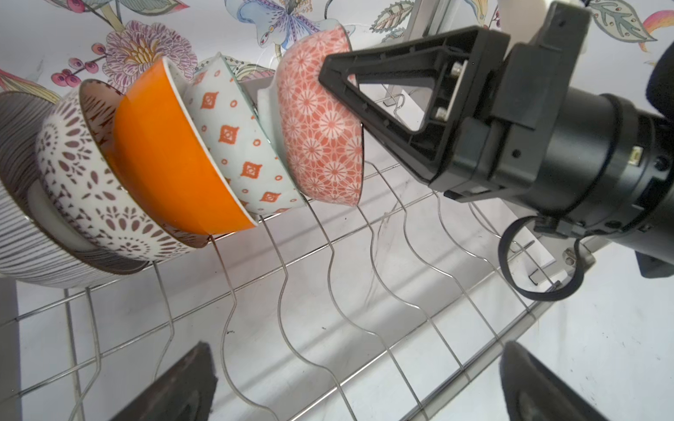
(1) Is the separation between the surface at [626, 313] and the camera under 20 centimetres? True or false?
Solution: False
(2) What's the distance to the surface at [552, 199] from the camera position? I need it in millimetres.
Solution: 122 millimetres
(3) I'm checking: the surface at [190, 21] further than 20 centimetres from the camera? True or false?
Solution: True
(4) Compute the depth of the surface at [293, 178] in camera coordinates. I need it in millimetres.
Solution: 191 millimetres
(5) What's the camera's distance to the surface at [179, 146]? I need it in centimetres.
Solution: 16 centimetres
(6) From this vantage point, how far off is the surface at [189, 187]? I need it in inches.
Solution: 7 inches
